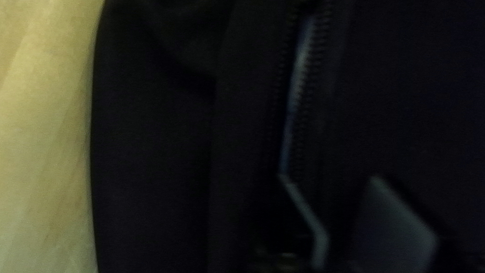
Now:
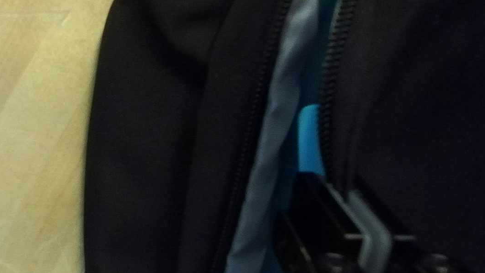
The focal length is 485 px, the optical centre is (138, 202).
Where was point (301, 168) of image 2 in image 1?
moved
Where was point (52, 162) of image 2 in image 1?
[52, 160]
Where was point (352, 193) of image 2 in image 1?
moved
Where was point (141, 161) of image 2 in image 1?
[154, 151]
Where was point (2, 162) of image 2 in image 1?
out of view
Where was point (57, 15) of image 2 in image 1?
out of view
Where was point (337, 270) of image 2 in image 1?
on the gripper
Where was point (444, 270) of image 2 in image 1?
on the gripper
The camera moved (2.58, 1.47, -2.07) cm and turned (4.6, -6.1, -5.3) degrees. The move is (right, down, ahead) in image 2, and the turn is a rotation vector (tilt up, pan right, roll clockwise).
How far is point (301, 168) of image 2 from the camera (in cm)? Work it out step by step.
Match in image 1: it moved, so can't triangulate
Depth ≈ 15.2 cm
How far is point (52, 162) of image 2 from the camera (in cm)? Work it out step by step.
Match in image 1: (52, 160)
Lens distortion: small
Without the rotation = (52, 160) rotated by (-4.6, 6.1, 5.3) degrees = (107, 194)
Parallax in x = 107 − 52 = 55 px
Pixels from centre = 107 − 138 = -31 px
Depth = (focal length × move right − pixels from centre × move ahead) / parallax = (485 × 2.58 − (-31) × (-2.07)) / 55 = (1251.3 − 64.17) / 55 = 1187.13 / 55 = 21.6 cm
